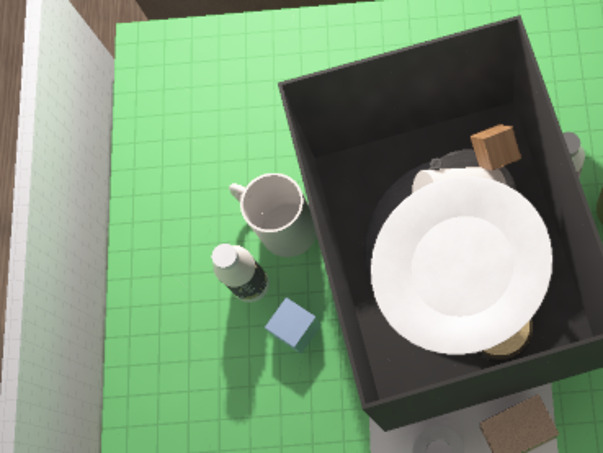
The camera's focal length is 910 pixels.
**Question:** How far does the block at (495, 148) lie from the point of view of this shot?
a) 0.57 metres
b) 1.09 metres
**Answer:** b

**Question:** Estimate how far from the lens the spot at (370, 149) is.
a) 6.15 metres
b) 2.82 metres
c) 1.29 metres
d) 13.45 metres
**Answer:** c

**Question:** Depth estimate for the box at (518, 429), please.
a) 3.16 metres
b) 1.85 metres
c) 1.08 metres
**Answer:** c

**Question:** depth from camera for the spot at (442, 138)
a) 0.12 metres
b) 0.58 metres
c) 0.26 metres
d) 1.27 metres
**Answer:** d

